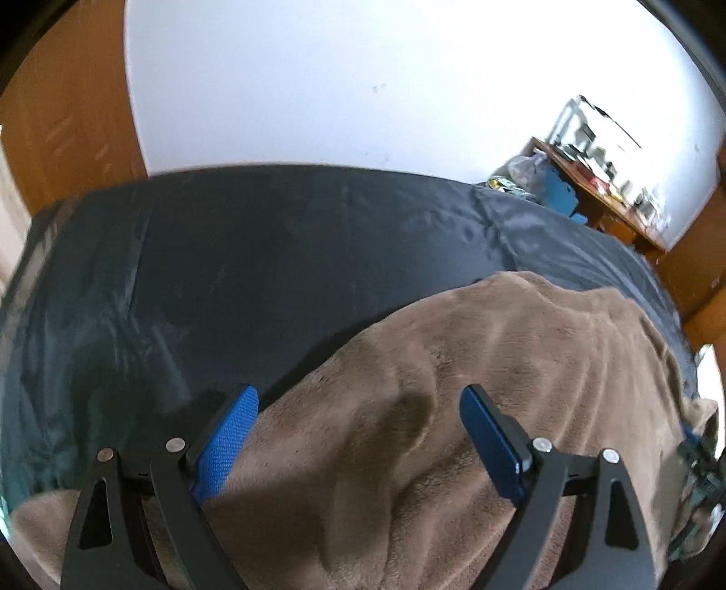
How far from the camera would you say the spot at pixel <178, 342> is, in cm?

13.6 centimeters

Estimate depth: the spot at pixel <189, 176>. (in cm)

22.1 centimeters

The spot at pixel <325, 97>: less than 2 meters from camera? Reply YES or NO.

YES

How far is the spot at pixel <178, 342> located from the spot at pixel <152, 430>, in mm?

55 millimeters

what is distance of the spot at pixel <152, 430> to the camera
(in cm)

10.6 centimeters

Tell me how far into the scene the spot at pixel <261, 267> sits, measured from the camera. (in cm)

17.3 centimeters

